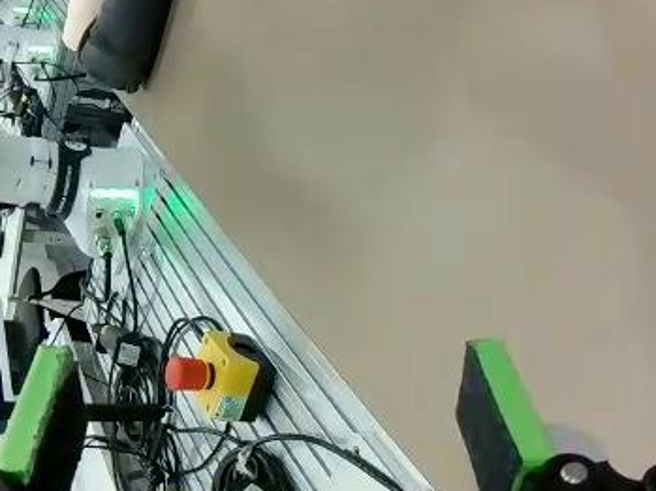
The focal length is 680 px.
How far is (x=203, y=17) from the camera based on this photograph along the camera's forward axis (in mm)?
610

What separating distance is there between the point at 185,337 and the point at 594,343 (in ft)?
2.342

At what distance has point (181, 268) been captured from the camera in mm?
939

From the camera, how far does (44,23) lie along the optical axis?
91.56 inches

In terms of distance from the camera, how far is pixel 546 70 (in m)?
0.288

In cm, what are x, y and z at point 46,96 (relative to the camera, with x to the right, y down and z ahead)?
(-90.4, -46.8, 202.3)

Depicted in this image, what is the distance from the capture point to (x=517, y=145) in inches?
11.83

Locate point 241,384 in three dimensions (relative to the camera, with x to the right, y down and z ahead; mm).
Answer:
(-90, 148, 710)

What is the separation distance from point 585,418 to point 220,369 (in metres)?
0.500

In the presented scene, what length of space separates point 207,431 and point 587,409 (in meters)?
0.620

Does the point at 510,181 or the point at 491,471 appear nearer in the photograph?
the point at 491,471

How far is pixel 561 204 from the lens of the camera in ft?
0.911

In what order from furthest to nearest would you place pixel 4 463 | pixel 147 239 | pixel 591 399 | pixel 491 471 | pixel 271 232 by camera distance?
1. pixel 147 239
2. pixel 271 232
3. pixel 591 399
4. pixel 491 471
5. pixel 4 463

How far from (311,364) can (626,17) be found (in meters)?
0.486

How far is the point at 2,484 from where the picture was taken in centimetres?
9.9

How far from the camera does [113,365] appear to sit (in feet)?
3.732

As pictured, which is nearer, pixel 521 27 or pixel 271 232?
pixel 521 27

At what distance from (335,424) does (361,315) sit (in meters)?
0.276

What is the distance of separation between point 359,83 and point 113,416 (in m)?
0.586

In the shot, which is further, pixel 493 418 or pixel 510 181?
pixel 510 181

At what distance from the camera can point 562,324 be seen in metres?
0.272

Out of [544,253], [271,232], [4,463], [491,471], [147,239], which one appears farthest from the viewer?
[147,239]

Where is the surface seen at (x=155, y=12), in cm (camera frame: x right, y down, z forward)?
(-18.1, -24.4, 67.1)
